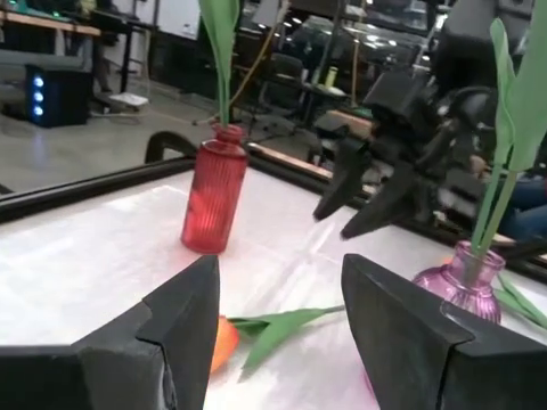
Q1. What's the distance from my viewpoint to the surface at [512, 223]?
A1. The surface at [512, 223] sits about 1919 mm away.

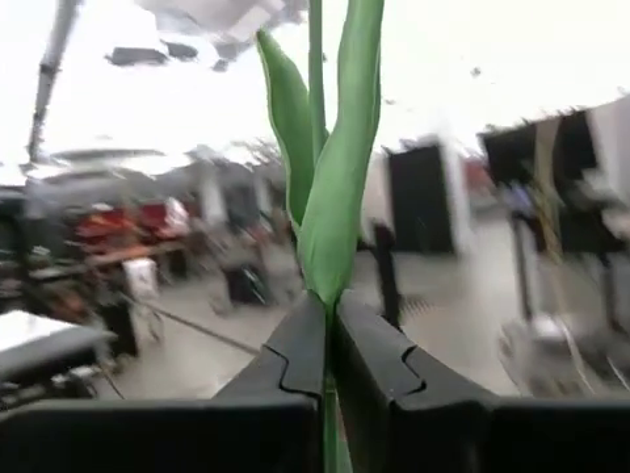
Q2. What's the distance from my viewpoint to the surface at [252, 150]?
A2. The surface at [252, 150] sits about 5122 mm away.

